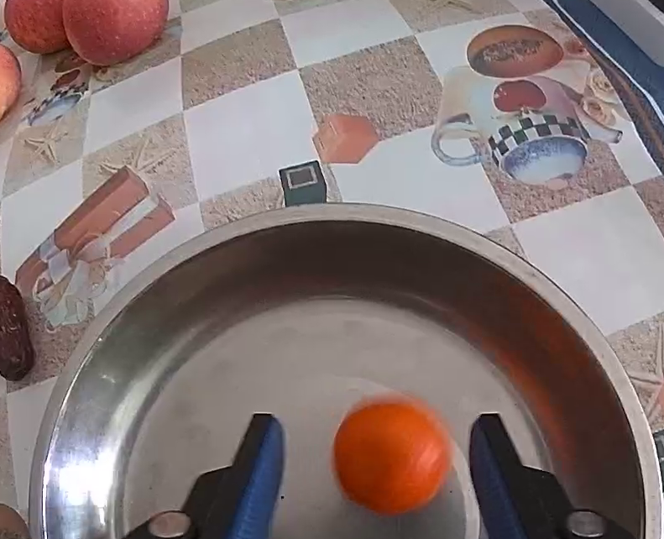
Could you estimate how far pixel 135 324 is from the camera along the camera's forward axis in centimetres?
20.5

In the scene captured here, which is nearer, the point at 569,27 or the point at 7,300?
the point at 7,300

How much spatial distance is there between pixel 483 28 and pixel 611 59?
78 mm

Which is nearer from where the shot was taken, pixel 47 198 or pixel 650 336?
pixel 650 336

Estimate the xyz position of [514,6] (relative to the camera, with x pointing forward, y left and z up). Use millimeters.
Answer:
(268, -107, 160)

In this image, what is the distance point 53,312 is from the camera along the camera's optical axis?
0.810 ft

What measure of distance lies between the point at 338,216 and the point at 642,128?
16.7cm

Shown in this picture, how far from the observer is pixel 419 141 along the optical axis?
24.4 centimetres

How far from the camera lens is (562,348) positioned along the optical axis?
171 mm

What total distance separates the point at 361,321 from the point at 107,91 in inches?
9.31

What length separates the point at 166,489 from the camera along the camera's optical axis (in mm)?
199

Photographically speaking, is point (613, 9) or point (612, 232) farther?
point (613, 9)

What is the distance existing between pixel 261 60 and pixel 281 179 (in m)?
0.09

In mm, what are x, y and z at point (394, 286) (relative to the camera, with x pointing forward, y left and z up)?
(208, -25, -7)

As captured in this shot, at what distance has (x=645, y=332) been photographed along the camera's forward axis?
18.9 cm

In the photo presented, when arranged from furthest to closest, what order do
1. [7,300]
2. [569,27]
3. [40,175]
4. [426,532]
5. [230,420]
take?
[40,175] → [569,27] → [7,300] → [230,420] → [426,532]

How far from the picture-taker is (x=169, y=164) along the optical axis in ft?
0.86

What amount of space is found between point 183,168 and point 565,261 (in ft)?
0.64

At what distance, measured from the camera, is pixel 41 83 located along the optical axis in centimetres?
34.5

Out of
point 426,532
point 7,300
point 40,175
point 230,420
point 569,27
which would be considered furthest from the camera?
point 40,175

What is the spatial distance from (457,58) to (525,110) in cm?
4.9

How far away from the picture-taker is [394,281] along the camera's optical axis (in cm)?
20.8

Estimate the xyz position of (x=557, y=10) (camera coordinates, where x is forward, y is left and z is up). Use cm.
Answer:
(27.8, -14.1, 16.9)
